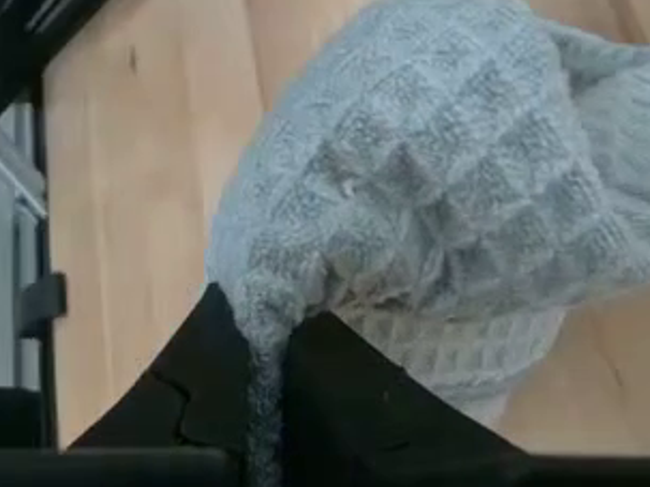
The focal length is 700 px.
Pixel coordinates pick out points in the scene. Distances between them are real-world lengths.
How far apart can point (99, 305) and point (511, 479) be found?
349mm

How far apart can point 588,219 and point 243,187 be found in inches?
1.98

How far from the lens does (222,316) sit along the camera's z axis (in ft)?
0.30

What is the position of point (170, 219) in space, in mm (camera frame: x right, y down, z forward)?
(-75, -11, 331)

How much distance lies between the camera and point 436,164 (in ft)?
0.32

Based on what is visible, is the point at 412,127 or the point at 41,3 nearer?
the point at 412,127

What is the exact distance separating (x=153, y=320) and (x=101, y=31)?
18.7 cm

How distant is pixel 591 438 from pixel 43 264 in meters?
0.33

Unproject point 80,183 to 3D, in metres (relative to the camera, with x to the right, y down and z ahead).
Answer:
(-0.146, -0.036, 0.397)

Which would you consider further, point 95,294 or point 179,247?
point 95,294

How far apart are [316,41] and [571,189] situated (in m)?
0.19

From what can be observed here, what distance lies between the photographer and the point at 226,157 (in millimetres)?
306

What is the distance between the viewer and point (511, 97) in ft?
0.34

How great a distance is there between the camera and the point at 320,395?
0.250ft

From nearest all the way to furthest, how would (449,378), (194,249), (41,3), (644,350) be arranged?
(449,378) → (644,350) → (194,249) → (41,3)

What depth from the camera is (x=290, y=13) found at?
0.941 feet

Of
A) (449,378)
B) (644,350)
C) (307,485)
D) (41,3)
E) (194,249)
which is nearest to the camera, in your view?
(307,485)

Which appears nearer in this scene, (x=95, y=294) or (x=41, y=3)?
(x=95, y=294)

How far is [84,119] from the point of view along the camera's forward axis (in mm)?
401

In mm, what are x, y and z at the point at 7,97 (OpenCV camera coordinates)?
(-227, -104, 462)

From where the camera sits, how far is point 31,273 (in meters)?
0.43

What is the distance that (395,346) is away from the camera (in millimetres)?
115
